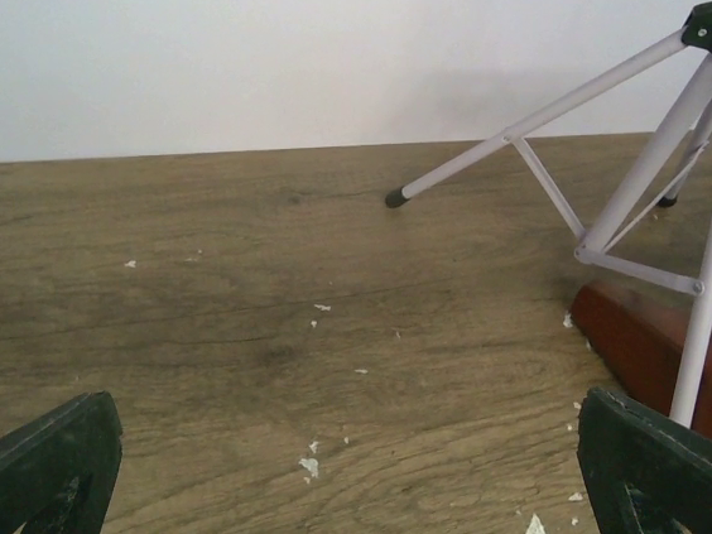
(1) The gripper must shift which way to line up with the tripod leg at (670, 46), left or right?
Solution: right
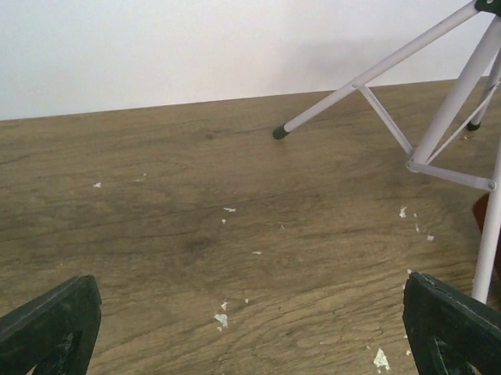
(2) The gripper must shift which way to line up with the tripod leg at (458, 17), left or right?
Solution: right
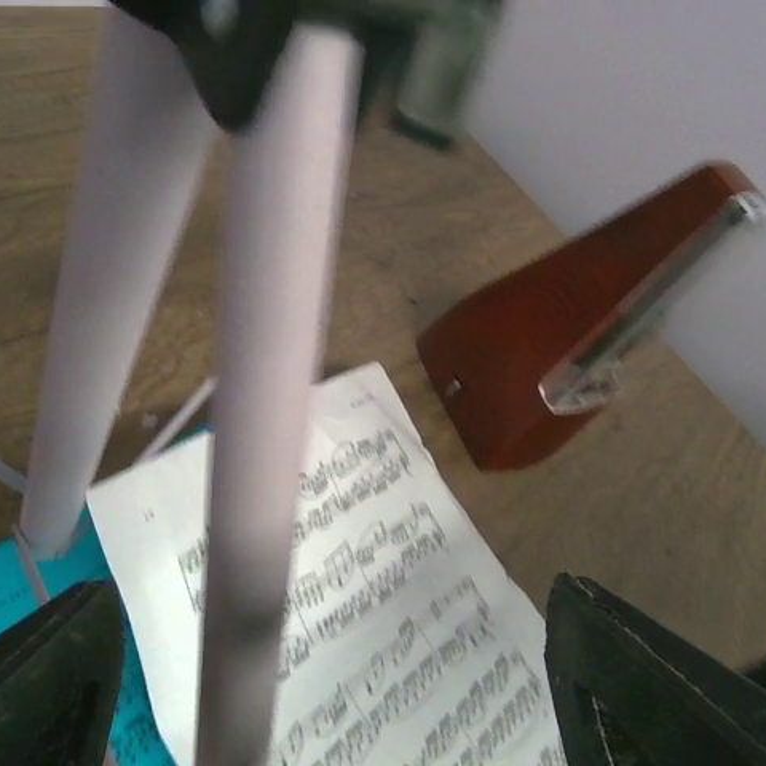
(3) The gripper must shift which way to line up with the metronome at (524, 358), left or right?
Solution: right
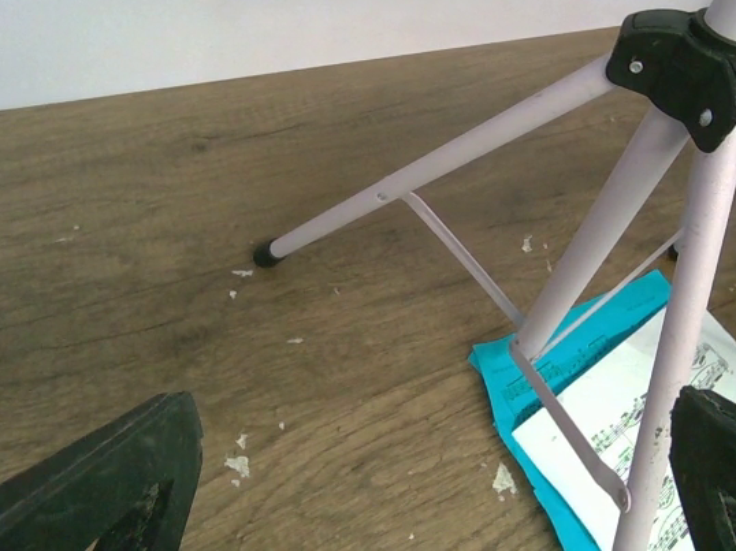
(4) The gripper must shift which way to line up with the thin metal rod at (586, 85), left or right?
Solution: right
